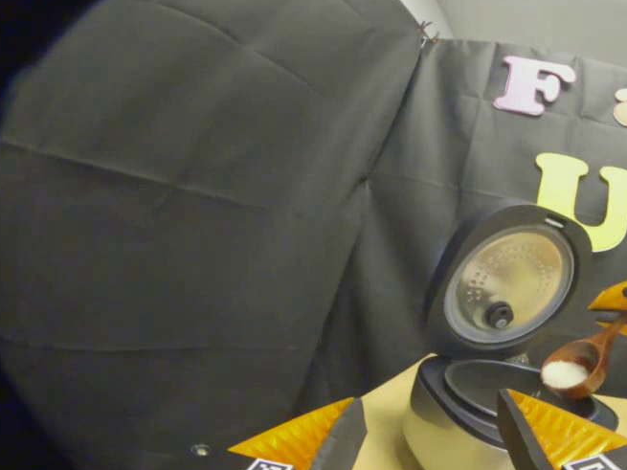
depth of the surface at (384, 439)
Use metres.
0.351 m.
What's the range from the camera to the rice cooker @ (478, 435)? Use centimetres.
18.7 cm.
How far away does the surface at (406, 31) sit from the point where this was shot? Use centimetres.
102.6 cm.
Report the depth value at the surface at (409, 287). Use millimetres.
890 mm.
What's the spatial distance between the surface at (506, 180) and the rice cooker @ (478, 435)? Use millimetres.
889 mm.
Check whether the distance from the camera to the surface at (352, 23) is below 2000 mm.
Yes.
